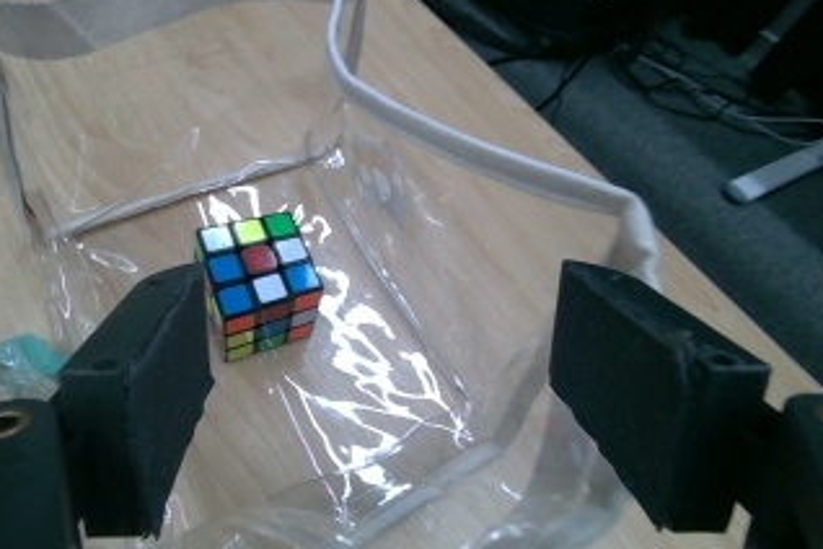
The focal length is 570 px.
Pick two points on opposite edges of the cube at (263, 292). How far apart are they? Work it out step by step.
Physical size ≈ 7.5 cm
Endpoints: (244, 222), (279, 346)
Apparent size = √((279 − 244)² + (346 − 222)²) = 129 px
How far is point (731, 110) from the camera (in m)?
1.659
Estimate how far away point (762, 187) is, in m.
1.442
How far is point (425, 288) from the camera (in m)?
0.376
